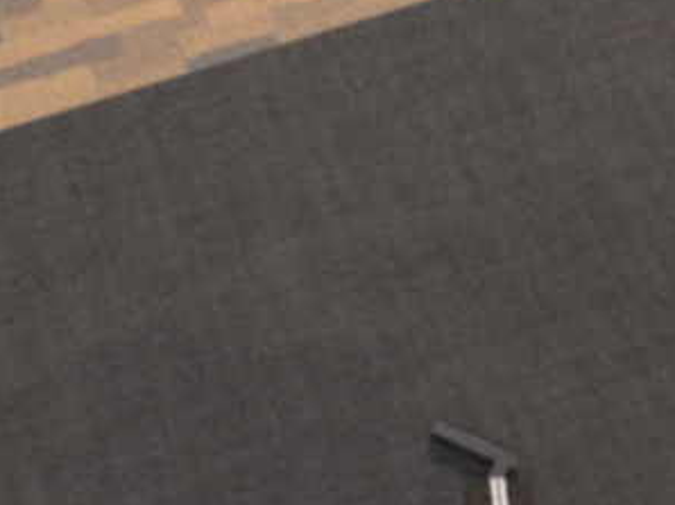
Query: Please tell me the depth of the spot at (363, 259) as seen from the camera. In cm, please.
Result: 26.5
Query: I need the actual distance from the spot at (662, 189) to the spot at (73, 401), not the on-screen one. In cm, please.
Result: 18.9
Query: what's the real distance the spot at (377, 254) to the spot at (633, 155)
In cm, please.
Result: 9.0
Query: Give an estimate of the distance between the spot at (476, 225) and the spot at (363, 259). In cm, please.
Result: 3.7
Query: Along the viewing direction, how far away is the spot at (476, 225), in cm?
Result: 26.6
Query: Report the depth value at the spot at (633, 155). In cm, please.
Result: 27.1
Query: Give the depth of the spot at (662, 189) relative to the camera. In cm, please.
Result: 26.5
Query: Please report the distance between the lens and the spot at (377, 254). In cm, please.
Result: 26.5
